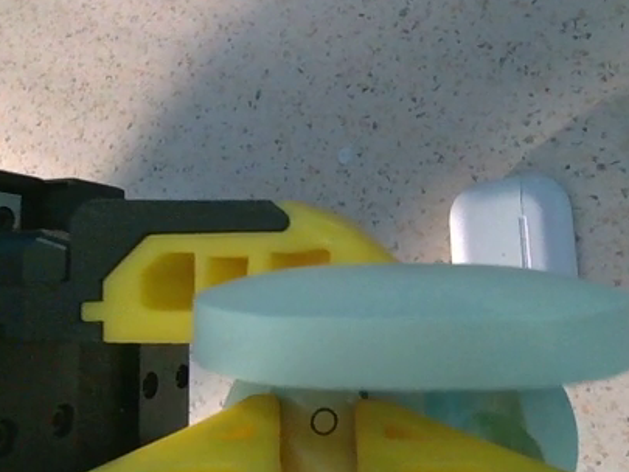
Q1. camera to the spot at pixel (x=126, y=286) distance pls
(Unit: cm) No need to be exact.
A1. 11 centimetres

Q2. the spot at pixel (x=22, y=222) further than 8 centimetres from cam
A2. yes

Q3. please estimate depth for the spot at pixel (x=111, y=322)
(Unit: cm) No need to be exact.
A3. 11 centimetres

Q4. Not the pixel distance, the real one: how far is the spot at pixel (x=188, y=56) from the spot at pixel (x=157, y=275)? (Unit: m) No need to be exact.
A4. 0.26 metres

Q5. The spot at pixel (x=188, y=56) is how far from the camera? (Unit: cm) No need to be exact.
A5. 34 centimetres

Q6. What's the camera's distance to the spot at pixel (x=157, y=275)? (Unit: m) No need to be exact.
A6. 0.11 metres

